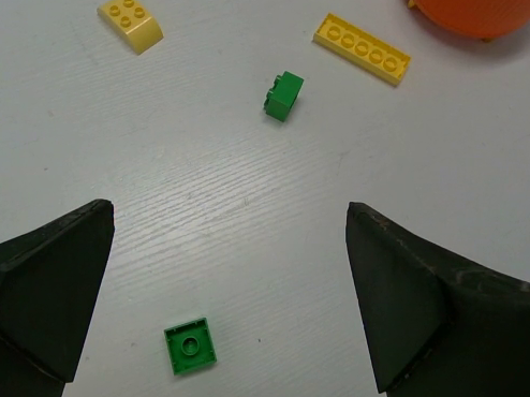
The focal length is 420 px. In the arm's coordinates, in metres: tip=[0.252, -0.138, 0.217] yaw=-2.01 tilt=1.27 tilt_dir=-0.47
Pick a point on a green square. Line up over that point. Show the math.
Green square: at (190, 342)
Where the gripper would land: (207, 278)
Gap right in the picture: about -0.011 m
Gap up in the picture: about -0.048 m
Picture right, in the arm's axes = (cos(yaw), sin(yaw)) = (cos(-2.01), sin(-2.01)) = (-0.425, -0.905)
Picture up, in the arm's axes = (-sin(yaw), cos(yaw)) = (0.905, -0.425)
Move = gap right * picture right + gap up * picture up = -0.011 * (-0.425, -0.905) + (-0.048) * (0.905, -0.425) = (-0.039, 0.030) m
New position = tip + move = (0.252, -0.138) + (-0.039, 0.030) = (0.213, -0.108) m
Length of the move = sqrt((-0.039)^2 + 0.030^2) = 0.049 m
Lined up before the move (within 0.02 m)? 0.049 >= 0.02, so no
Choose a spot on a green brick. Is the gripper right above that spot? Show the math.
Green brick: at (280, 98)
Where the gripper would land: (207, 278)
Gap right in the picture: about 0.056 m
Gap up in the picture: about 0.148 m
Picture right, in the arm's axes = (cos(yaw), sin(yaw)) = (cos(-2.01), sin(-2.01)) = (-0.425, -0.905)
Picture up, in the arm's axes = (-sin(yaw), cos(yaw)) = (0.905, -0.425)
Move = gap right * picture right + gap up * picture up = 0.056 * (-0.425, -0.905) + 0.148 * (0.905, -0.425) = (0.110, -0.114) m
New position = tip + move = (0.252, -0.138) + (0.110, -0.114) = (0.362, -0.252) m
Length of the move = sqrt(0.110^2 + (-0.114)^2) = 0.158 m
Lined up (within 0.02 m)? 0.158 >= 0.02, so no
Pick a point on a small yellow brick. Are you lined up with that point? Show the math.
Small yellow brick: at (123, 13)
Where the gripper would land: (207, 278)
Gap right in the picture: about -0.089 m
Gap up in the picture: about 0.237 m
Picture right, in the arm's axes = (cos(yaw), sin(yaw)) = (cos(-2.01), sin(-2.01)) = (-0.425, -0.905)
Picture up, in the arm's axes = (-sin(yaw), cos(yaw)) = (0.905, -0.425)
Move = gap right * picture right + gap up * picture up = -0.089 * (-0.425, -0.905) + 0.237 * (0.905, -0.425) = (0.252, -0.020) m
New position = tip + move = (0.252, -0.138) + (0.252, -0.020) = (0.504, -0.158) m
Length of the move = sqrt(0.252^2 + (-0.020)^2) = 0.253 m
Lined up (within 0.02 m)? 0.253 >= 0.02, so no
